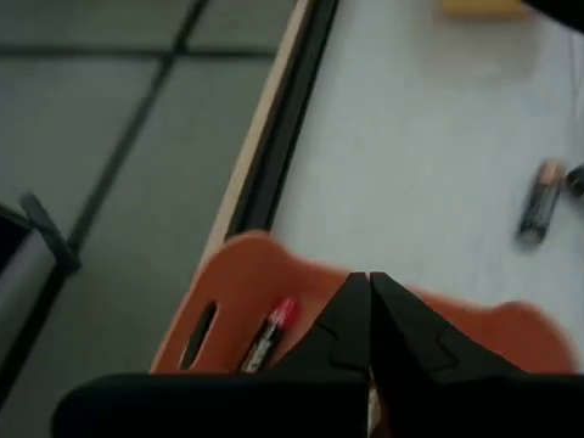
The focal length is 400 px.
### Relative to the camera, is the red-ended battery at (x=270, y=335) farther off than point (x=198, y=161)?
no

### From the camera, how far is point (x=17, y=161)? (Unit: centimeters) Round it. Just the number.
170

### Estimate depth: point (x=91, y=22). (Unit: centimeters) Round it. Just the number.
205

